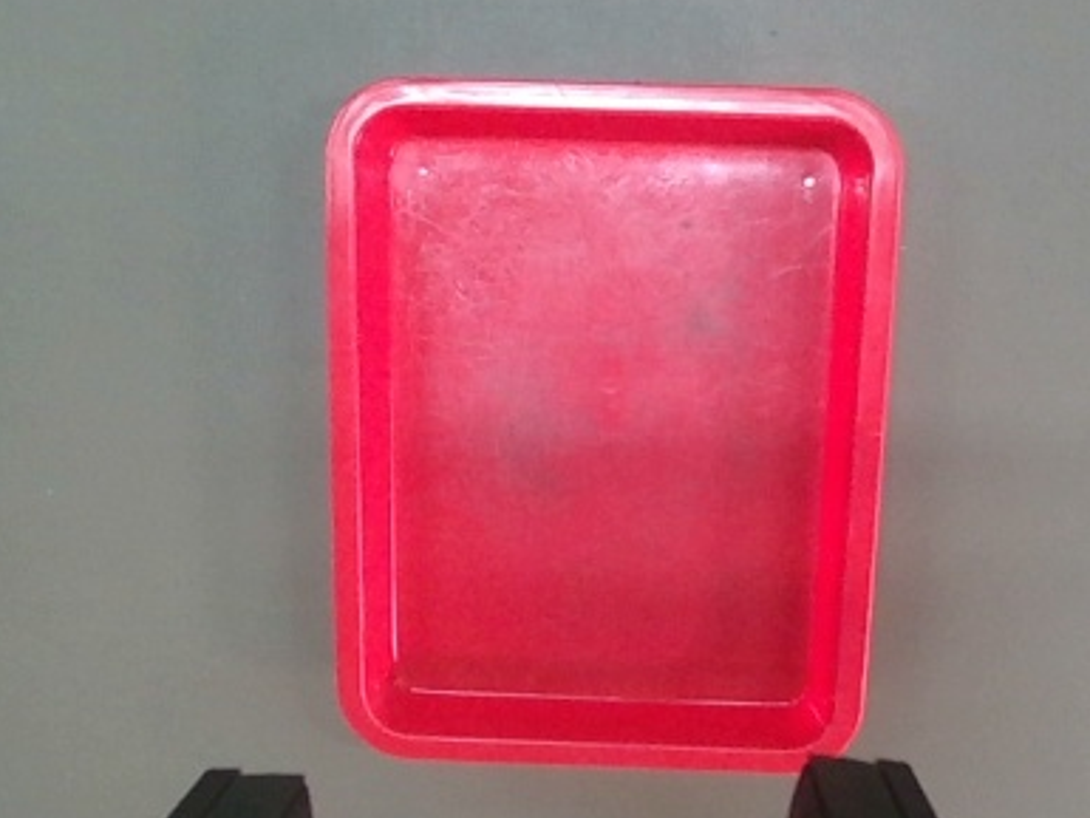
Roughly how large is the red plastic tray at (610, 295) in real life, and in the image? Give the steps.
Real size: about 33.1 cm
Edges: (600, 761), (617, 85)
Size in the image = sqrt((617 - 600)^2 + (761 - 85)^2) = 676 px
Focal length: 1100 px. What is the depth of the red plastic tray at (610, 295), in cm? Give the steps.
Distance from the camera = focal length * real size / size in the image = 1100 * 33.1 / 676 = 53.9 cm
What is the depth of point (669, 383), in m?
0.547
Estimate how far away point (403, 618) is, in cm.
57.2
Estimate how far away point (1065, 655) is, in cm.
56.9
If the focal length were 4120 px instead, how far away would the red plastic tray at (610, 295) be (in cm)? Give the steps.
Distance from the camera = focal length * real size / size in the image = 4120 * 33.1 / 676 = 201.7 cm
